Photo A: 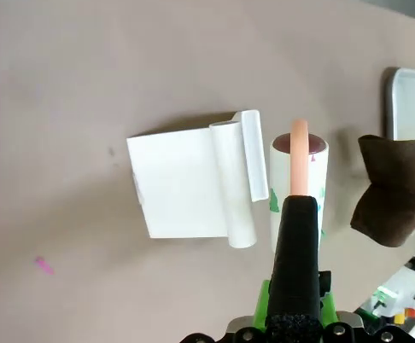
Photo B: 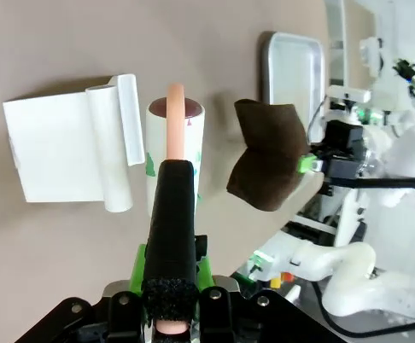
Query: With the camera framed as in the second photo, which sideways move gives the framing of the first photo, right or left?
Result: Left
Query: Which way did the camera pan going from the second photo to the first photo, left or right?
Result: Left
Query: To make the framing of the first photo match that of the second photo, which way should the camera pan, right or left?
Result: Right
